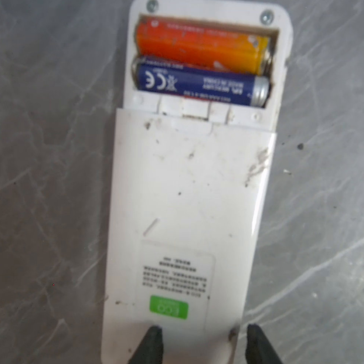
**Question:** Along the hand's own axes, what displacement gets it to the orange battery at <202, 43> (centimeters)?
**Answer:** left 0, then up 9, then forward 3

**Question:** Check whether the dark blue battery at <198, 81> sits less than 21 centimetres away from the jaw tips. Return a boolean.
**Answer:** True

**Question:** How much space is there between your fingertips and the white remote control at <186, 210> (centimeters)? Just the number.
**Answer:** 5

